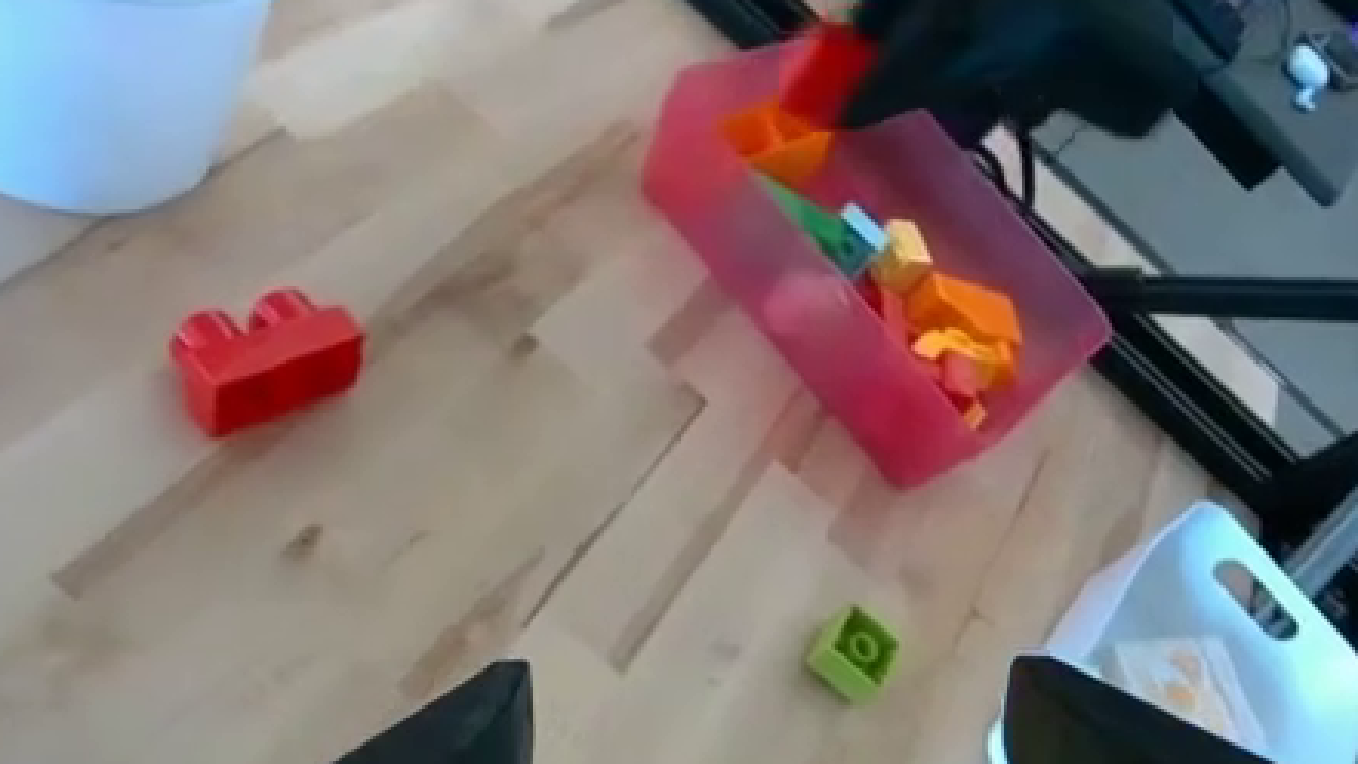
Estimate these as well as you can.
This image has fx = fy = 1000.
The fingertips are 26.6 cm off the tabletop.
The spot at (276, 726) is 0.0 cm above the tabletop.
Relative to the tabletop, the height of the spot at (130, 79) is 7.6 cm.
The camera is 35.4 cm above the tabletop.
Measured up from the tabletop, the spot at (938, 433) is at 4.8 cm.
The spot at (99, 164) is 3.1 cm above the tabletop.
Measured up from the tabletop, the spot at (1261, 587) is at 6.3 cm.
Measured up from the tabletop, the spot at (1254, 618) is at 5.2 cm.
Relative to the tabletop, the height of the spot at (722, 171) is 5.3 cm.
